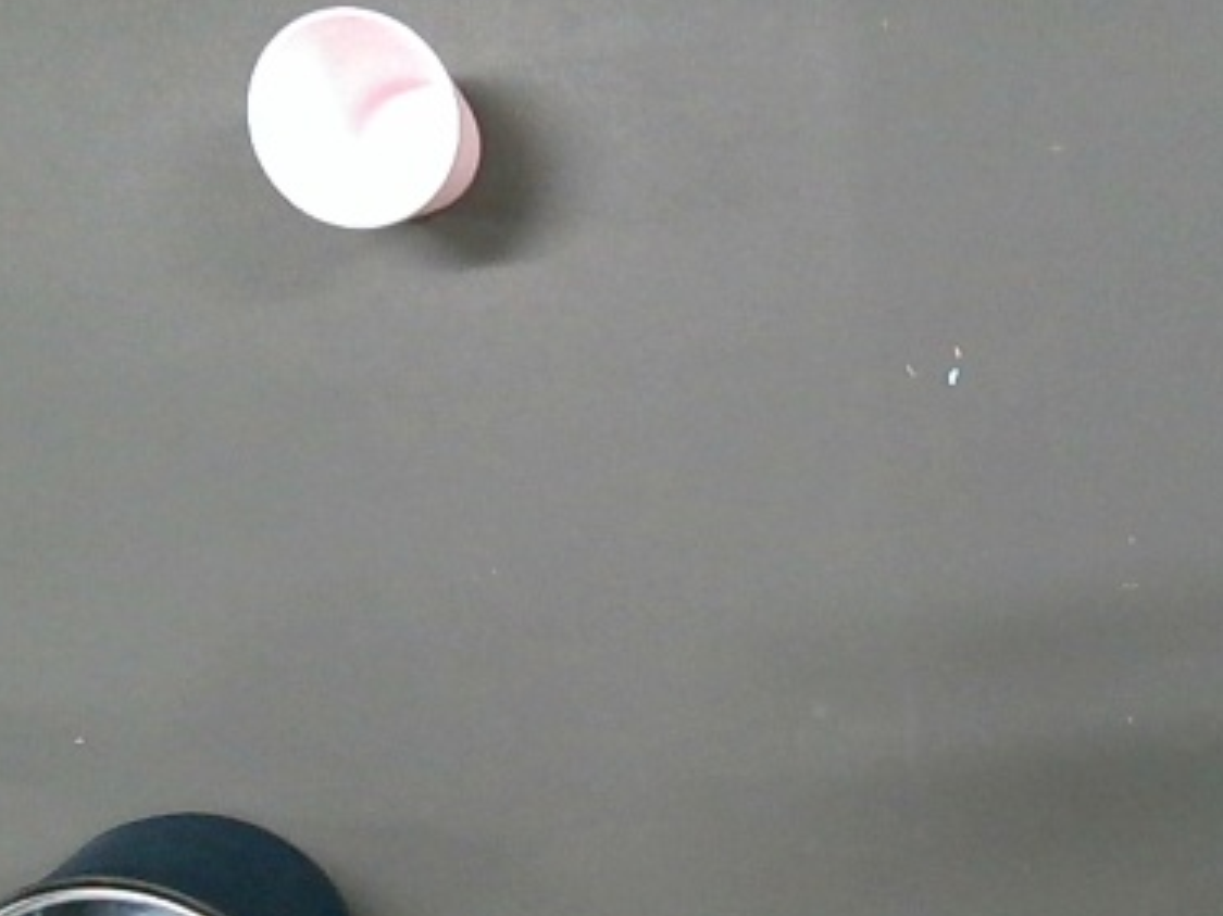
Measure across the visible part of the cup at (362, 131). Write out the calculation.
Physical size ≈ 8.0 cm
Opposite edges: (304, 14), (406, 219)
Size in the image = √((406 − 304)² + (219 − 14)²) = 229 px
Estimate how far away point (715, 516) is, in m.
0.576
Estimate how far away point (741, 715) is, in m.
0.600
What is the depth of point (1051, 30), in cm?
52.3
